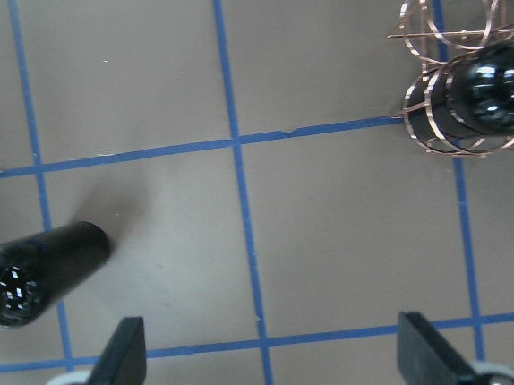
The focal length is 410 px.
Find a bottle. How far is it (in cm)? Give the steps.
Location: (15, 279)
Edges: (15, 241), (37, 316)
Size in the image = √((37 - 15)² + (316 - 241)²) = 78 px
Actual size ≈ 6.8 cm
Depth = focal length · actual size / size in the image = 410 · 6.8 / 78 = 35.7 cm
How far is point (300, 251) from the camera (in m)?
0.480
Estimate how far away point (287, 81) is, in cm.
47.3
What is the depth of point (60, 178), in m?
0.496
